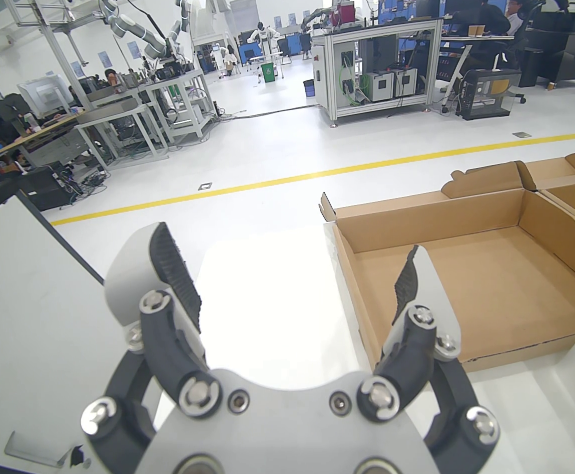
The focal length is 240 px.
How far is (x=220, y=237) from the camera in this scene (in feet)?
5.440

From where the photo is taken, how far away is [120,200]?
240.1 cm

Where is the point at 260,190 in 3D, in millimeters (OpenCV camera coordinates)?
(-225, -393, 2035)

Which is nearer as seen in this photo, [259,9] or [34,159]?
[34,159]

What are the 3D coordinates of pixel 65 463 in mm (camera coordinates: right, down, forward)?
(-348, 356, 327)

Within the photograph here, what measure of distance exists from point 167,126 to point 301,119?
1.857 metres

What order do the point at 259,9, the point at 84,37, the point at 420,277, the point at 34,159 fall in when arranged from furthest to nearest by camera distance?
the point at 259,9 → the point at 84,37 → the point at 34,159 → the point at 420,277

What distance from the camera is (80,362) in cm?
44.9

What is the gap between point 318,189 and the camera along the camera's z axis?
74.78 inches

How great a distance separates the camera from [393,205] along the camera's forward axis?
57.7cm

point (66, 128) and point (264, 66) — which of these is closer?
point (66, 128)

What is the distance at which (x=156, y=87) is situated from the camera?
2927 millimetres

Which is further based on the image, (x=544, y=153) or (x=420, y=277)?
(x=544, y=153)

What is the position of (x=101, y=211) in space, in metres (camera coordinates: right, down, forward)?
(-1.843, -0.256, 2.310)

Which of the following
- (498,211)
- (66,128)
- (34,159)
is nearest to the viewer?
(498,211)

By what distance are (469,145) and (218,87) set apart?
17.841ft

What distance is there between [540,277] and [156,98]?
410.2cm

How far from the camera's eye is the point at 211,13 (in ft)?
17.013

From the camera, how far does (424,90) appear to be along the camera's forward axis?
274.1 cm

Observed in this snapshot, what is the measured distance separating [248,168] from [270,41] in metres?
4.960

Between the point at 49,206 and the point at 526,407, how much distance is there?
3817 millimetres

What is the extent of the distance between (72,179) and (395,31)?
13.268 feet

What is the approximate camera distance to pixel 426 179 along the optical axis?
5.732 ft
